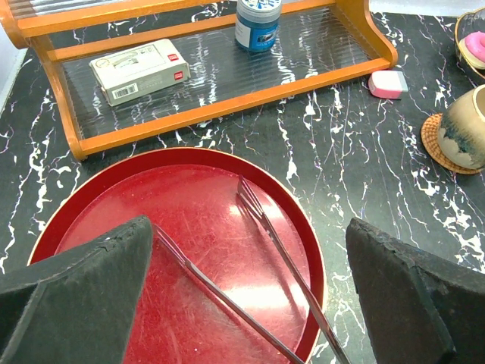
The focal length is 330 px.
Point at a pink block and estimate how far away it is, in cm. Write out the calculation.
Pixel: (389, 84)
Opposite edges: (367, 84), (406, 84)
Apparent size = 406 - 367 = 39 px
True size: about 5.8 cm
Distance = focal length * true size / apparent size = 330 * 5.8 / 39 = 49.1 cm
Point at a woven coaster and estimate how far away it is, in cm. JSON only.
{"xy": [435, 143], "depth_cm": 47.3}
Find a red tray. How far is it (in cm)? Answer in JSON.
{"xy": [187, 189], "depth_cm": 40.1}
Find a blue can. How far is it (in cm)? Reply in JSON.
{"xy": [256, 23], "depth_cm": 46.5}
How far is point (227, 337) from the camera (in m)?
0.329
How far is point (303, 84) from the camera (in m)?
0.478
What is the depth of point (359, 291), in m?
0.131
